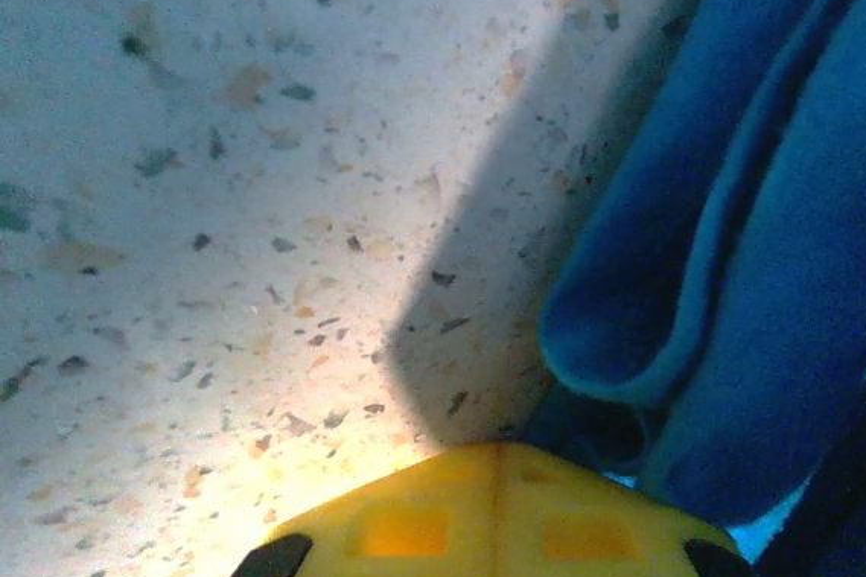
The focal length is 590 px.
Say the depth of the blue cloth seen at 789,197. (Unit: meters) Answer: 0.058
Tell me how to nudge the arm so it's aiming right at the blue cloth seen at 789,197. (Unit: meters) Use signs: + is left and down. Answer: -0.028, -0.052
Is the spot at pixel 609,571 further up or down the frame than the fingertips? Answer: down
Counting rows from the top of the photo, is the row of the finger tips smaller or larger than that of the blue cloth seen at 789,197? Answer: larger
